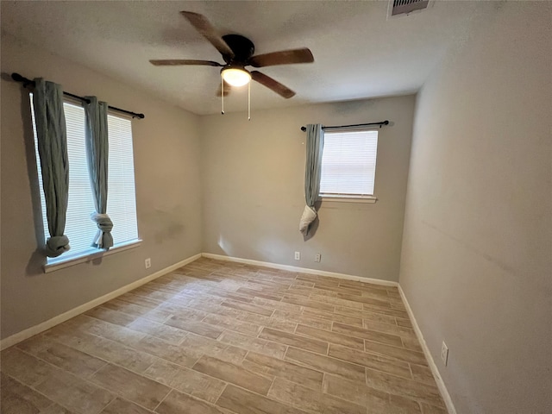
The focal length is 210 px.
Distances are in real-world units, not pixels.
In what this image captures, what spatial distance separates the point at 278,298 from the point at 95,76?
312 cm

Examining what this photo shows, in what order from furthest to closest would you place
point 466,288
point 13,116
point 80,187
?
1. point 80,187
2. point 13,116
3. point 466,288

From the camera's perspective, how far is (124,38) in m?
1.65

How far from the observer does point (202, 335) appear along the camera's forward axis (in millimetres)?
1903

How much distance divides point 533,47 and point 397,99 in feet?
6.46

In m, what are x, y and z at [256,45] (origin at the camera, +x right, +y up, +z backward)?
(-0.16, 1.32, -1.69)

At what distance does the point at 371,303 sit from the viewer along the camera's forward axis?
2.46 meters

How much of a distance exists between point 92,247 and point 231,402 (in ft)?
6.94

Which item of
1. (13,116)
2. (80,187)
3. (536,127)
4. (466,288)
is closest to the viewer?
(536,127)

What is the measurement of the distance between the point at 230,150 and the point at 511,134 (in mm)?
3173

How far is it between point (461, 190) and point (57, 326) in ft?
11.6

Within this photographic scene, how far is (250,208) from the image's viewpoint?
3490 mm

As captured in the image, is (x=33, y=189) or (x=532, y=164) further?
(x=33, y=189)

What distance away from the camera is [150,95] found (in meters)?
2.70

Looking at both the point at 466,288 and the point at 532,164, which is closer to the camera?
the point at 532,164

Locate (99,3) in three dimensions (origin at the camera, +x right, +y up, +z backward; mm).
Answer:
(-1127, 1298, -1331)

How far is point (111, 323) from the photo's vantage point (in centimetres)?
202

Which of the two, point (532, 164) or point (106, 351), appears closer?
point (532, 164)

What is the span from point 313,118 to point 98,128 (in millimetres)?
2541

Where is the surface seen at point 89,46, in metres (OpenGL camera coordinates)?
(-1.57, 1.35, -1.75)

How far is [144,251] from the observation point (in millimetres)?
2812

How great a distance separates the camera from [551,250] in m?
0.71

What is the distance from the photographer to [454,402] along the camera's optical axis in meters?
1.24
